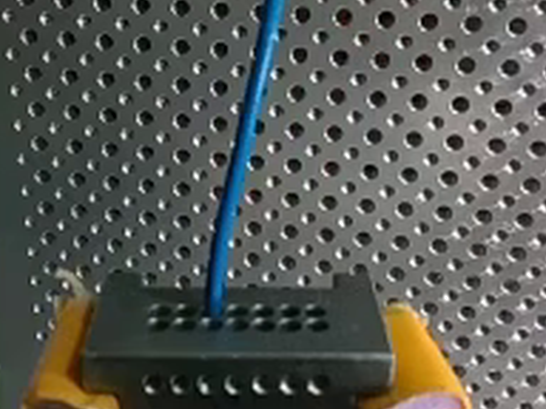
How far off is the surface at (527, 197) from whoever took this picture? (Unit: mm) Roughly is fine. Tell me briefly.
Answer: 445 mm or so.
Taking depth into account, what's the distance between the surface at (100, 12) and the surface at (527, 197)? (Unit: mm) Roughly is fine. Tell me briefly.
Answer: Close to 236 mm.
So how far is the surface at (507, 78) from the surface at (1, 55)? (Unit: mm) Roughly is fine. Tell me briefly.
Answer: About 257 mm apart.
